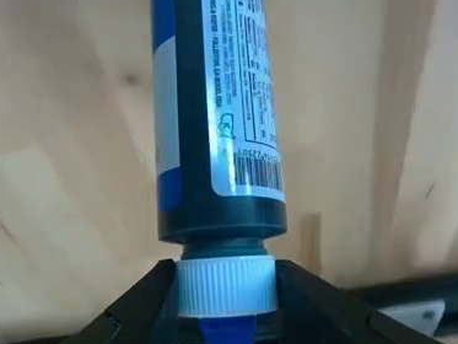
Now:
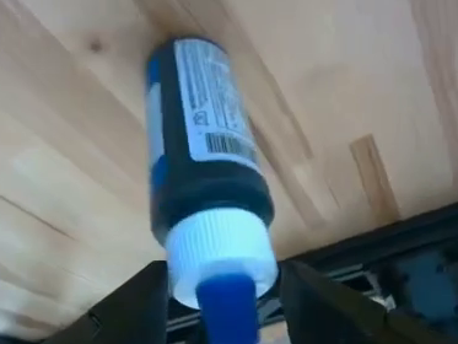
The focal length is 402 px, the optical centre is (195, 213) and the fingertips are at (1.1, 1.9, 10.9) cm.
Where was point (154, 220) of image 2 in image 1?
[163, 229]
